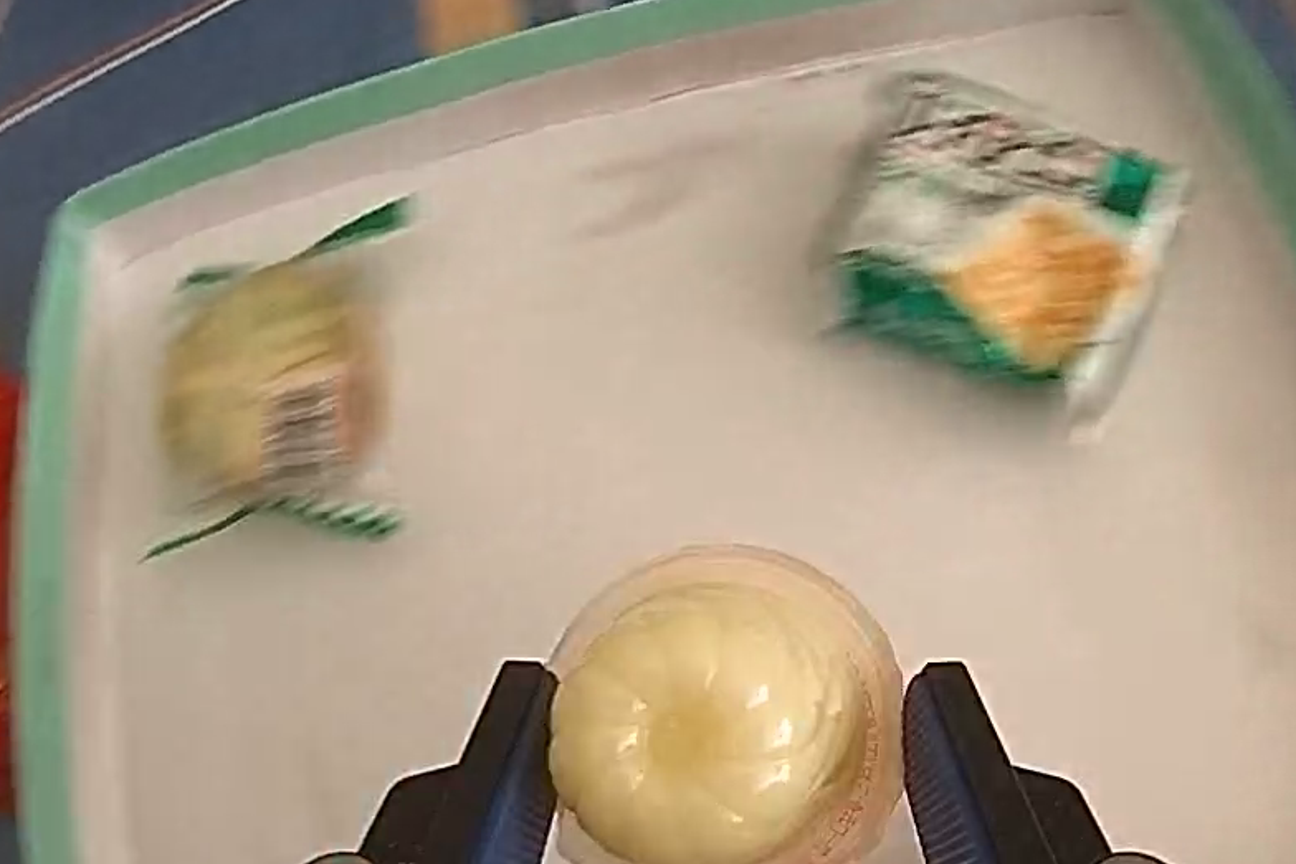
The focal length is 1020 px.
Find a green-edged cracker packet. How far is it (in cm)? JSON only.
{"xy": [1000, 245], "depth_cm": 18.7}
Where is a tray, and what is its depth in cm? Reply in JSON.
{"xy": [1230, 610], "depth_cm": 18.2}
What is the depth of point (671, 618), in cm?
9.6
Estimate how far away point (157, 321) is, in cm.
23.8
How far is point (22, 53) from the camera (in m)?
0.300
